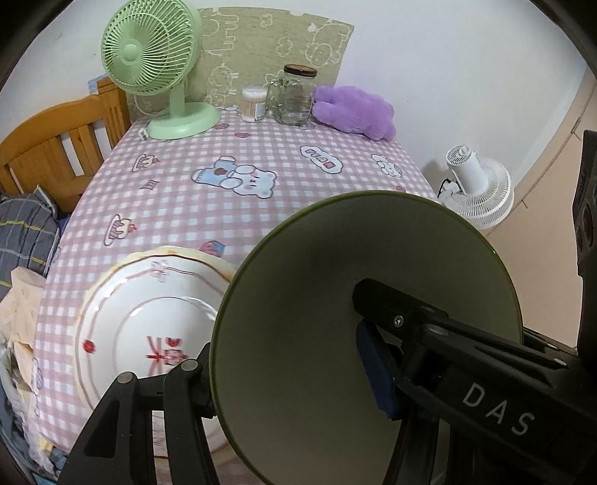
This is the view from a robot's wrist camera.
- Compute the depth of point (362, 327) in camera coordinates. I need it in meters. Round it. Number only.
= 0.11
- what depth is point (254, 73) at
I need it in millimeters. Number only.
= 452
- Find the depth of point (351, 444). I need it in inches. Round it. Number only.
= 3
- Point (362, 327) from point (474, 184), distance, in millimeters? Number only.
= 717
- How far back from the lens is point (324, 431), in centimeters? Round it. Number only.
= 9
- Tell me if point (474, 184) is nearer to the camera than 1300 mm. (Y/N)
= Y
